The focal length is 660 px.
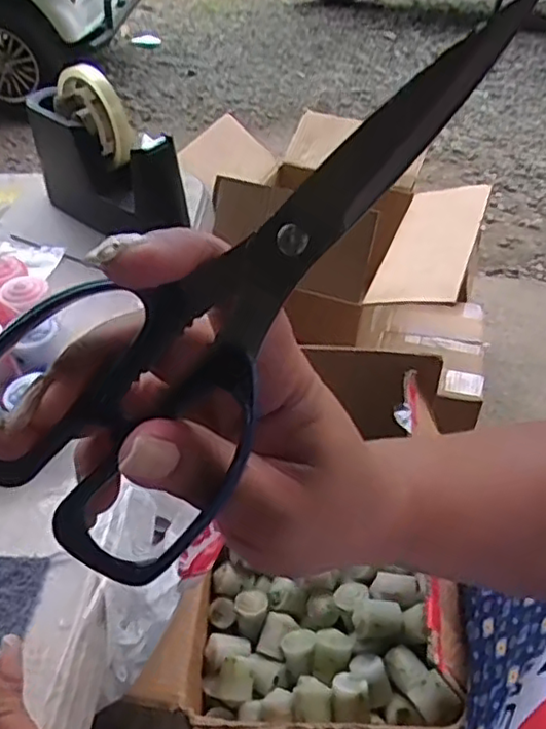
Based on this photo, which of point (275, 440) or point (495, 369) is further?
point (495, 369)

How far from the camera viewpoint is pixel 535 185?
2179 mm

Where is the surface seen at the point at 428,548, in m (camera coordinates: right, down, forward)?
(0.060, 0.072, 0.255)

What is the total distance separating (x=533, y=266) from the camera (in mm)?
1907

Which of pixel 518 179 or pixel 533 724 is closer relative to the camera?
pixel 533 724

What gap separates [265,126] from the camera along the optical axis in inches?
101.66

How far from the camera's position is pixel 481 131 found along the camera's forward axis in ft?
8.116

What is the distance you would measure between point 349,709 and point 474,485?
45.5 cm

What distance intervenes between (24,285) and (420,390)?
47.9 centimetres

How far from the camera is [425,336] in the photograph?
1196 millimetres

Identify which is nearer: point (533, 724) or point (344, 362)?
point (533, 724)

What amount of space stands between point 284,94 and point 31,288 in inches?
98.49

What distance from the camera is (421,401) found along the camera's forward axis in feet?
2.572

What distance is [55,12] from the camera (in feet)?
8.004

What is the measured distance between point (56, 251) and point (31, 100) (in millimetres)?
146

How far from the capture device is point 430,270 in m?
0.942

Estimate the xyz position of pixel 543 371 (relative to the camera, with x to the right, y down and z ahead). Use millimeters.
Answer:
(649, 18, 1584)

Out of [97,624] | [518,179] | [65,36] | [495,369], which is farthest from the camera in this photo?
[65,36]

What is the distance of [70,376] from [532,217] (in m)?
2.105

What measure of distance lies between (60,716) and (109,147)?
459 mm

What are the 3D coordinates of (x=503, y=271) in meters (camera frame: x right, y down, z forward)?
(0.655, -0.263, 1.881)

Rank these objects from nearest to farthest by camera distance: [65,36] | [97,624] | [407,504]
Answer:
[407,504], [97,624], [65,36]

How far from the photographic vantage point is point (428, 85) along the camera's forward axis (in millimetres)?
164
